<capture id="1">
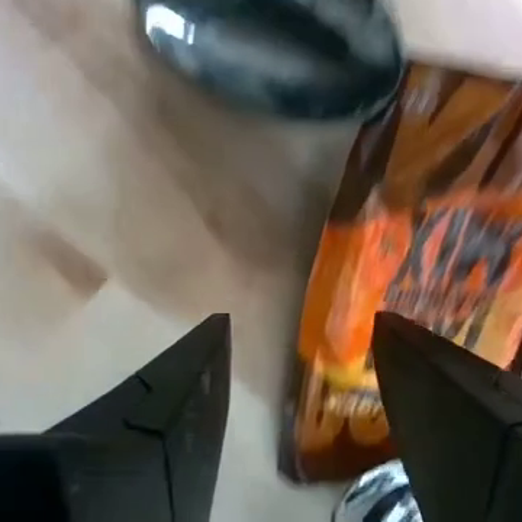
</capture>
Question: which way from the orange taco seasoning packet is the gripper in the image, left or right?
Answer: Left

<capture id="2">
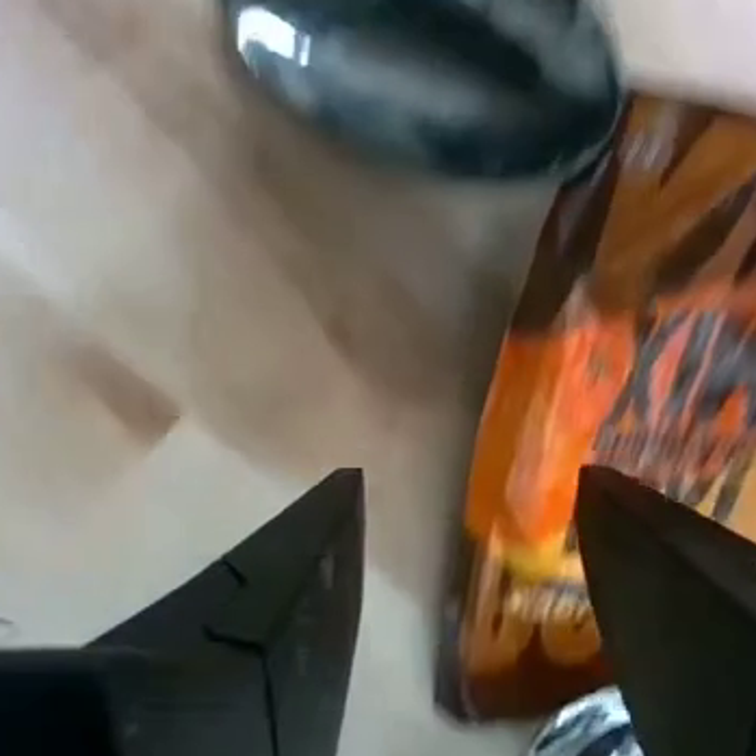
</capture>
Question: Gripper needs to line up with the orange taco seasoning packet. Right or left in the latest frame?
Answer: Right

